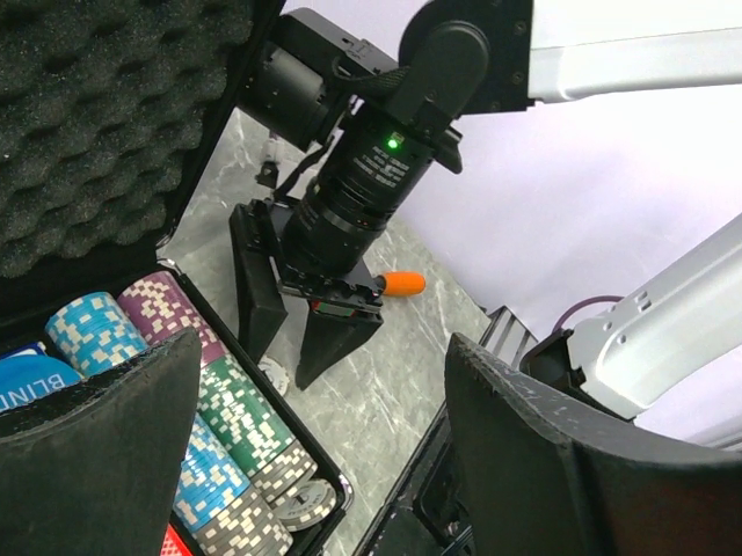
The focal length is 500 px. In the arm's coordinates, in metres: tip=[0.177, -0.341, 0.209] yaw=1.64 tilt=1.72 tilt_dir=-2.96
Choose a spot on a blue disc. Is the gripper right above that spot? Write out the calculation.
Blue disc: at (24, 377)
Going straight down, the gripper lands at: (137, 515)
Error right in the image ≈ -0.072 m
Error up in the image ≈ 0.047 m
Image right, in the arm's axes = (cos(yaw), sin(yaw)) = (cos(1.64), sin(1.64)) = (-0.069, 0.998)
Image up, in the arm's axes = (-sin(yaw), cos(yaw)) = (-0.998, -0.069)
Move = error right × image right + error up × image up = -0.072 × (-0.069, 0.998) + 0.047 × (-0.998, -0.069) = (-0.042, -0.075) m
Goal = tip + move = (0.177, -0.341) + (-0.042, -0.075) = (0.135, -0.416) m
Distance to move = √((-0.042)² + (-0.075)²) = 0.086 m
Lined up (within 0.02 m)? 0.086 ≥ 0.02, so no
